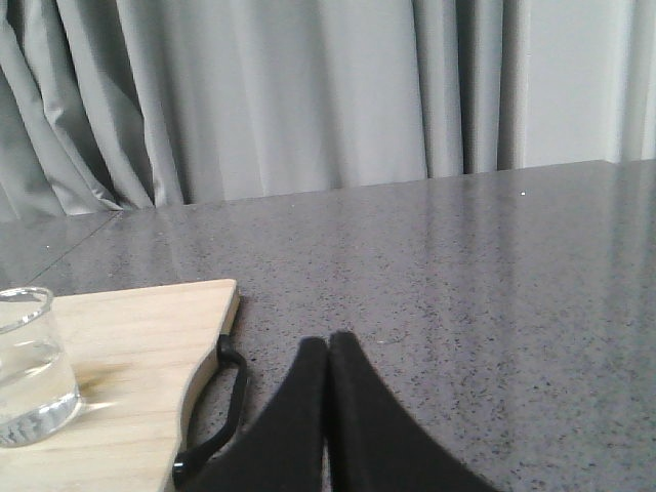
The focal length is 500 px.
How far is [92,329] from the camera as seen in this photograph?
0.338 m

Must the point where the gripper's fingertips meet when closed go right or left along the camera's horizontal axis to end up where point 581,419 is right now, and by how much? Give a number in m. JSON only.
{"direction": "right", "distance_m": 0.117}

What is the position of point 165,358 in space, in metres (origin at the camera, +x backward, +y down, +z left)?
(-0.293, 0.072, 0.097)

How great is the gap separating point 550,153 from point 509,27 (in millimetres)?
176

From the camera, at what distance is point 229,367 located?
12.15 inches

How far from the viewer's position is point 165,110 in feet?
2.192

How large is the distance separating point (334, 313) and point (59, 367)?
17.7cm

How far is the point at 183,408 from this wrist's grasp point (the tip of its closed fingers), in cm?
16.3

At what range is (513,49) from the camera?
658 mm

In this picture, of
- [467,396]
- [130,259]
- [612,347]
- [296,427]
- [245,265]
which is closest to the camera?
[296,427]

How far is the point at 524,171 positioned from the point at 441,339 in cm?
43.5

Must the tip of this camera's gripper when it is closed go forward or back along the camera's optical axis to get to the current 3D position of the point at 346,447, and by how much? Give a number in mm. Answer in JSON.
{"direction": "back", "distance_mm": 45}

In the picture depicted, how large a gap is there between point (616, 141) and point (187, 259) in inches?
22.43

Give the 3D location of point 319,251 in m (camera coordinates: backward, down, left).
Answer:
(-0.479, 0.016, 0.012)

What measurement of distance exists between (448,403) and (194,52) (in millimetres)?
565

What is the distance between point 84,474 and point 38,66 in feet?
1.863

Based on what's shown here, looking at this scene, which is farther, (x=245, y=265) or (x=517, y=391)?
(x=245, y=265)

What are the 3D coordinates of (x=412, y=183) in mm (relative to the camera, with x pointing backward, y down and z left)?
(-682, -69, -110)

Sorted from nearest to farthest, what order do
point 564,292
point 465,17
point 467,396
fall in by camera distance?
1. point 467,396
2. point 564,292
3. point 465,17

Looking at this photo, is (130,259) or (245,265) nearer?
(245,265)

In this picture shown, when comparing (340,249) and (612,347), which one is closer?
(612,347)

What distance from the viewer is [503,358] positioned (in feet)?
0.949

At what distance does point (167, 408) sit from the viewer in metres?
0.249

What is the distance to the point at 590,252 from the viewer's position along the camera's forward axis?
1.355 feet

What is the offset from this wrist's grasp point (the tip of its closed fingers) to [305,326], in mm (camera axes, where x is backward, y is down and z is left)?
(-231, 32, 19)

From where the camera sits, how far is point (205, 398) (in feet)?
0.927

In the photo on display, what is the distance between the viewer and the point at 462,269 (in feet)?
1.344
